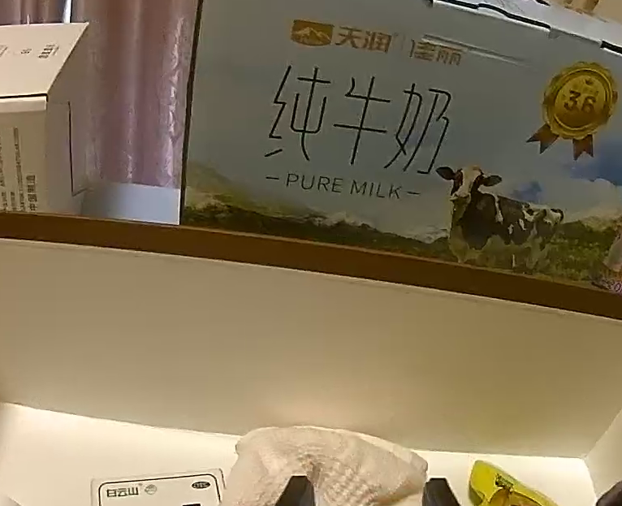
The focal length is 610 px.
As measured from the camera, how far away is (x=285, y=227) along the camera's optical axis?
1.100 ft

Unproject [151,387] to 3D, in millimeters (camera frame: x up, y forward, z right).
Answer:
(-60, 268, -74)

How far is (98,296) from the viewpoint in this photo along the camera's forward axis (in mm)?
238

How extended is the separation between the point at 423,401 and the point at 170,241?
0.452 feet

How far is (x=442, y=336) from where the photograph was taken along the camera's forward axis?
0.826 ft

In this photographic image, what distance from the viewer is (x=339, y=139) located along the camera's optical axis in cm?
30.8

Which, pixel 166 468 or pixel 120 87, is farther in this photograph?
pixel 120 87

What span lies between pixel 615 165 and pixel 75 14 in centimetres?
111.4

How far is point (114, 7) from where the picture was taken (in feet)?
3.76

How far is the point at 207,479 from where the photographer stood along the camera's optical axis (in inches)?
9.23

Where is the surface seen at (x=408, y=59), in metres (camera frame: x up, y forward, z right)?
(0.096, 0.285, 0.045)

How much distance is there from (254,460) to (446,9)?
0.718 feet

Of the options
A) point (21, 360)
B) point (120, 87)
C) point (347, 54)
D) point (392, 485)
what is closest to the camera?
point (392, 485)

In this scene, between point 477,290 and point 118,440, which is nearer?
point 477,290

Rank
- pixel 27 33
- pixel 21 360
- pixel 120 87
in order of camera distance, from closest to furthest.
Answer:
1. pixel 21 360
2. pixel 27 33
3. pixel 120 87

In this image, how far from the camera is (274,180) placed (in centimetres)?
31.9

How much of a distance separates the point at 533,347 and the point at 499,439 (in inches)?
2.62

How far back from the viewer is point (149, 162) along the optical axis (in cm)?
134.7

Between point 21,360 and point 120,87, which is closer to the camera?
point 21,360

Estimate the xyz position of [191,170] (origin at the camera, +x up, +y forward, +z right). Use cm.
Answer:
(4.4, 31.1, -6.3)

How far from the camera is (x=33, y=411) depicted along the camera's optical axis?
279 millimetres

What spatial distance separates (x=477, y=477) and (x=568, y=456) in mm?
66

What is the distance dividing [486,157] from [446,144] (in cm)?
2.6
